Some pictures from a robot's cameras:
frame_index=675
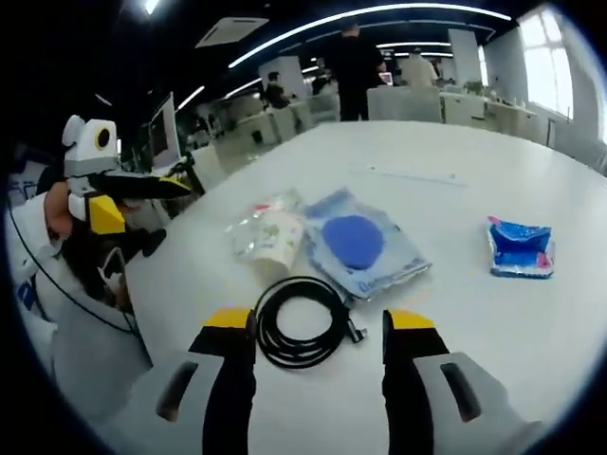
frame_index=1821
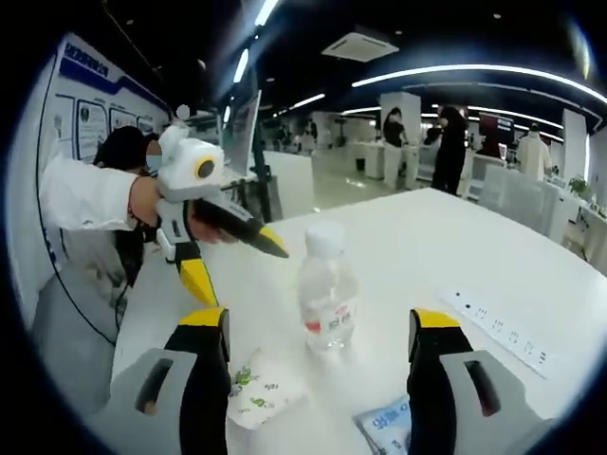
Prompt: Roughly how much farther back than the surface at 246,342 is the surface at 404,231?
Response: 0.264 m

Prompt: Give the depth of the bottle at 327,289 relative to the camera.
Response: 0.159 m

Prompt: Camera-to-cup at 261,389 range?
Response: 0.126 m

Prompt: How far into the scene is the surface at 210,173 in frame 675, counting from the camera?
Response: 1.841 m

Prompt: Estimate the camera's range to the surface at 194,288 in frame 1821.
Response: 0.140 m

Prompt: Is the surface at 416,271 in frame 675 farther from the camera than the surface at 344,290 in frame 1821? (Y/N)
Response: Y

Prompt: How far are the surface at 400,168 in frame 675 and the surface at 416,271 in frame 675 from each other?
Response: 0.313 m

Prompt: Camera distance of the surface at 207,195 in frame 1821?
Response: 0.222 m

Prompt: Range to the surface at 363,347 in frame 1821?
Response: 0.220 m

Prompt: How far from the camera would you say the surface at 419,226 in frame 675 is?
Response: 0.278 m

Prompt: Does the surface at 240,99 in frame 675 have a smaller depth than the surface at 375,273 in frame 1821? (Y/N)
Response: N

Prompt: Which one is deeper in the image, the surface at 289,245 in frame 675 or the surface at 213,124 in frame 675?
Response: the surface at 213,124 in frame 675

